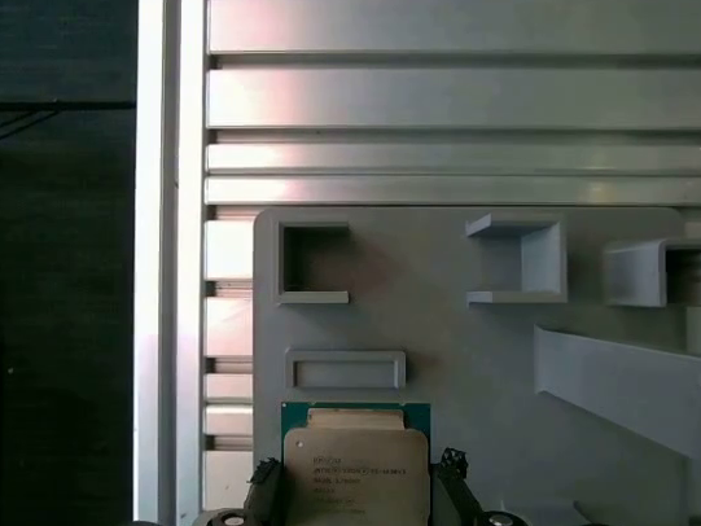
[request] How far is the point at column 74, row 508 from me, looking through this camera? Tell me briefly.
[reply] Approximately 1054 millimeters.
[request] How far is the point at column 398, row 283 from me, looking through this camera? Tell me briefly.
[reply] Approximately 259 millimeters.
[request] How far is the point at column 616, row 500 from me, looking through this camera? Tell me briefly.
[reply] Approximately 257 millimeters.
[request] How far is the point at column 298, row 44 from me, looking through this camera? Tell me briefly.
[reply] Approximately 270 millimeters.
[request] How far is the point at column 188, row 172 from me, looking through this camera? Tell me briefly.
[reply] Approximately 265 millimeters.
[request] How far is the point at column 34, row 372 from me, looking through this camera? Tell me briefly.
[reply] Approximately 1067 millimeters.
